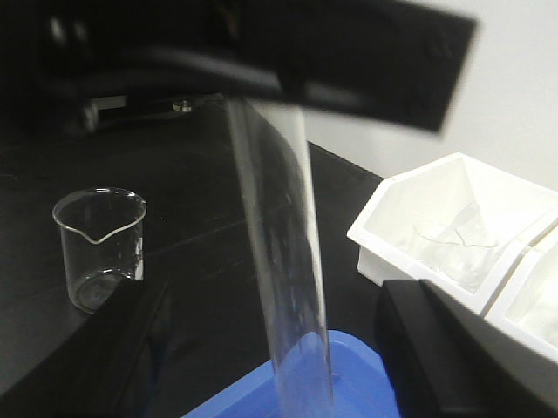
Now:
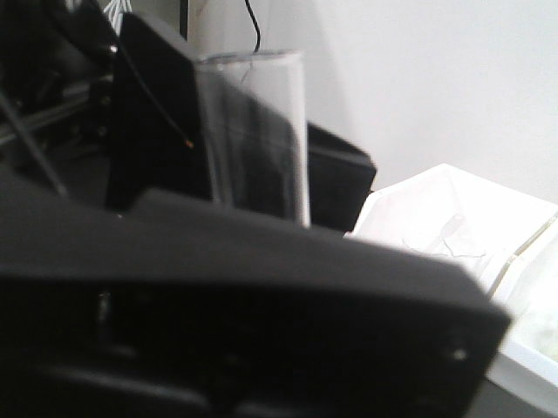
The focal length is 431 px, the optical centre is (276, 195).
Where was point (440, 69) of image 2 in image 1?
hidden
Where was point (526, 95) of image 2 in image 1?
[548, 82]
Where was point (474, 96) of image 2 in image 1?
[494, 82]
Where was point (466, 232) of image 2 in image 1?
[479, 221]
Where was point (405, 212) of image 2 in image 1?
[418, 199]
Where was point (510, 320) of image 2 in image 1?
moved
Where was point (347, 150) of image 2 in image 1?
moved
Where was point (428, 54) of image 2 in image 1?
hidden
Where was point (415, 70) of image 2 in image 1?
hidden
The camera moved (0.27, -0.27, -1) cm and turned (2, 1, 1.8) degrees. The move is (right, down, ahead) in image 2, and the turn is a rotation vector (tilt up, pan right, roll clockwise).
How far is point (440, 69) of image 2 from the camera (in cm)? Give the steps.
In image 1: hidden, so can't triangulate
Depth by eye: about 66.5 cm
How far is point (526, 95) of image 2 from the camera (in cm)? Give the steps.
In image 1: (548, 82)
Lens distortion: small
Corrected for the turn = (548, 82) rotated by (-2, -1, -1.8) degrees = (532, 91)
Parallax in x = 532 - 526 = 6 px, too small to triangulate
Depth by eye: about 59.2 cm
